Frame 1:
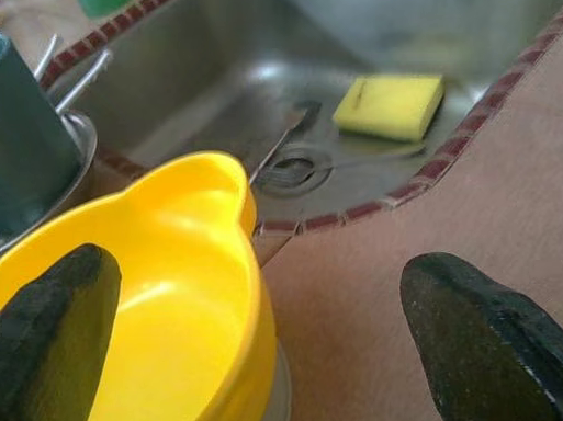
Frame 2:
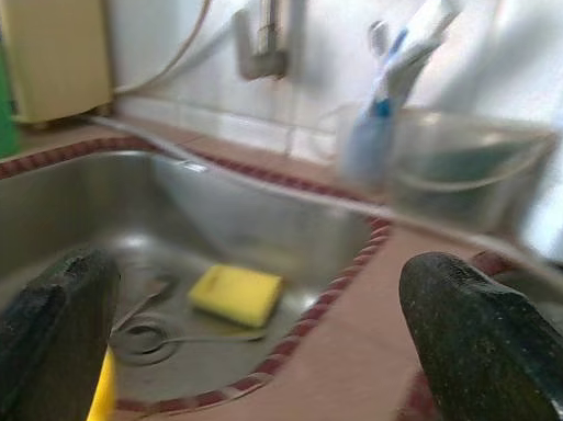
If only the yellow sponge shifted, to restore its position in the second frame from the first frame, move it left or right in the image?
left

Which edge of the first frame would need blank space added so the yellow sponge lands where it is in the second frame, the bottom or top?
top

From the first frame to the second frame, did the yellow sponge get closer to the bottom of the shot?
yes

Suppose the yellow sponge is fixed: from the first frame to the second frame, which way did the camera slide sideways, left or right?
right

